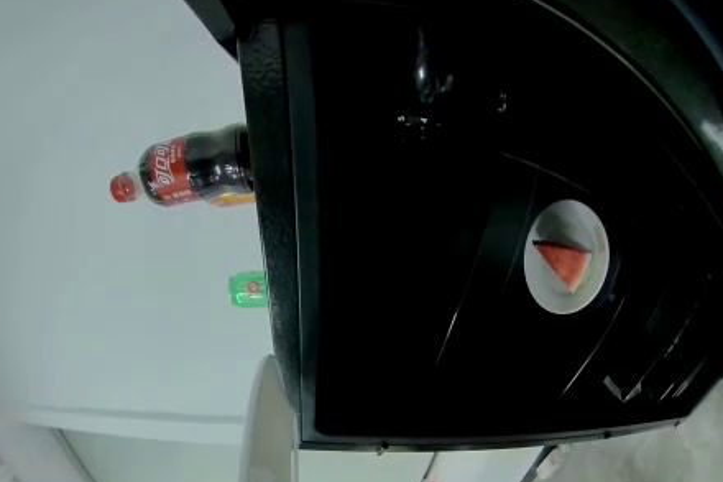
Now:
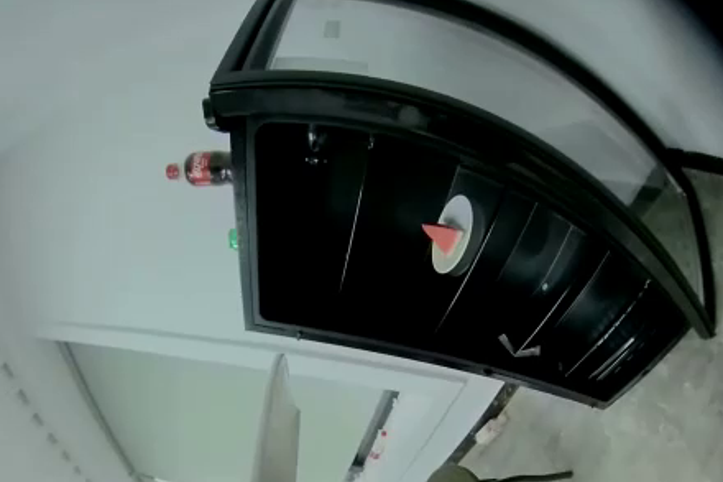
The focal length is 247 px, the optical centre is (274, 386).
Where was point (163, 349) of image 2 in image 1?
[162, 434]
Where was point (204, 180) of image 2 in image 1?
[179, 188]
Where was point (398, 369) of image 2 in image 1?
hidden
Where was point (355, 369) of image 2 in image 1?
hidden
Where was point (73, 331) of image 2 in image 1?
[57, 416]
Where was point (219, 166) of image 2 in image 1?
[207, 160]
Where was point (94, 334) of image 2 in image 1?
[80, 420]
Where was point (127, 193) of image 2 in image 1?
[91, 248]
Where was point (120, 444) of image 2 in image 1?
out of view
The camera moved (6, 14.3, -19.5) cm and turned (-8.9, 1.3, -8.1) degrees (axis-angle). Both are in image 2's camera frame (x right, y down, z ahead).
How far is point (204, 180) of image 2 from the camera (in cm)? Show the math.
Same point in image 1: (179, 188)
Lens distortion: too large to triangulate
Estimated depth ~ 33.7 cm
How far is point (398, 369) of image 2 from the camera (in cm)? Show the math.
Same point in image 1: hidden, so can't triangulate
Estimated depth ~ 86.9 cm
